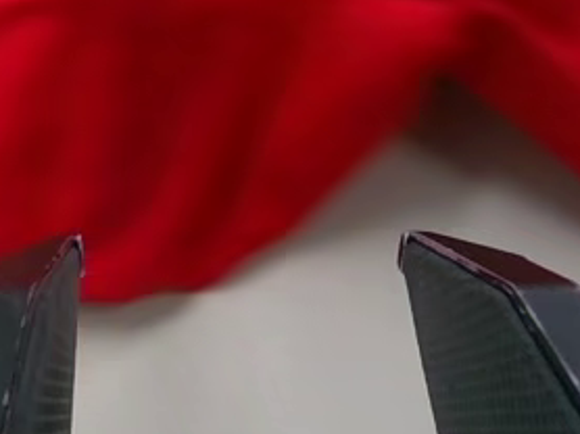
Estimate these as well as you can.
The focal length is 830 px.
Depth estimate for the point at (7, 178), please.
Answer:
Around 146 millimeters.
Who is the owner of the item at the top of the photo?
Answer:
The photo does not show who owns that item.
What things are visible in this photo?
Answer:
A piece of red fabric, a pale surface and two dark gripper fingers are visible.
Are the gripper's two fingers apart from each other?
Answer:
Yes, they are apart.
